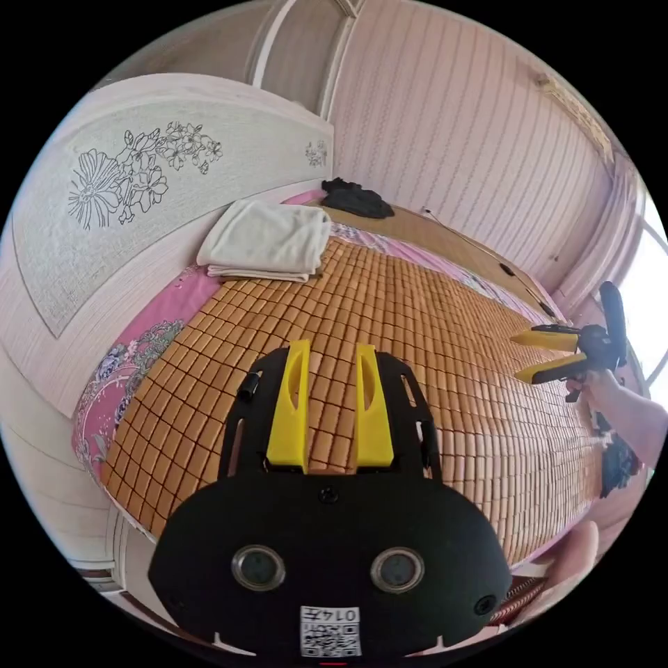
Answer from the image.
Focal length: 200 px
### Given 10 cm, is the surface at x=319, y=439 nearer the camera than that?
No.

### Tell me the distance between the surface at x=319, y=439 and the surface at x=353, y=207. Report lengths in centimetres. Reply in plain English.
Straight-line distance, the surface at x=319, y=439 to the surface at x=353, y=207: 117.7 cm.

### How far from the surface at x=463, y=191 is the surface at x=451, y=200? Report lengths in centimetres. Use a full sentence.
Going straight from the surface at x=451, y=200 to the surface at x=463, y=191 covers 15.2 cm.

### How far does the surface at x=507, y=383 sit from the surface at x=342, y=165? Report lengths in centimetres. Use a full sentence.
The surface at x=342, y=165 and the surface at x=507, y=383 are 187.9 cm apart.

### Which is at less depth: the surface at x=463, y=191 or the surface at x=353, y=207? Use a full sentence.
Of the surface at x=463, y=191 and the surface at x=353, y=207, the camera is closer to the surface at x=353, y=207.

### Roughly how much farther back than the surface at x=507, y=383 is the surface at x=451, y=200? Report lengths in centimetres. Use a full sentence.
The extra depth of the surface at x=451, y=200 over the surface at x=507, y=383 is 90.2 cm.

